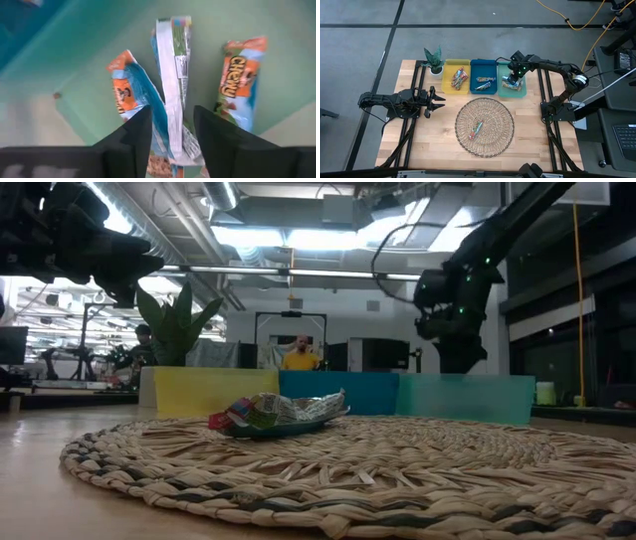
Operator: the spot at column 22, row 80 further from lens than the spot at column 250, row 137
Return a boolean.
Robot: true
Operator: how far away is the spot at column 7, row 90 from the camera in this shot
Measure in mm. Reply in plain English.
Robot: It's roughly 187 millimetres from the lens.
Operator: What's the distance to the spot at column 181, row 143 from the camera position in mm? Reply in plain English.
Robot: About 127 millimetres.
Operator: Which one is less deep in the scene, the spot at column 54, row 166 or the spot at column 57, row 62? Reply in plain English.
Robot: Looks like the spot at column 54, row 166.
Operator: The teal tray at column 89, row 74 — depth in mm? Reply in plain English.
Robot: It's about 174 millimetres away.
